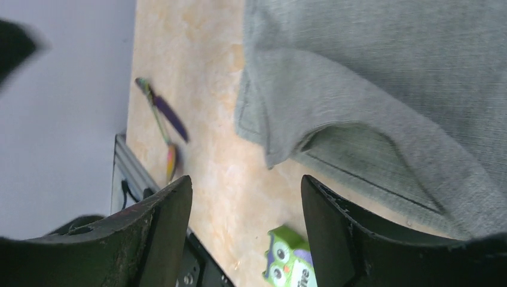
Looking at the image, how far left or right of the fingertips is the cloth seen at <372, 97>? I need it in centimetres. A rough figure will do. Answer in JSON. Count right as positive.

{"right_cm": 6}

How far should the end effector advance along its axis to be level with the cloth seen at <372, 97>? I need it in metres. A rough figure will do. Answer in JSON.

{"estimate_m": 0.01}

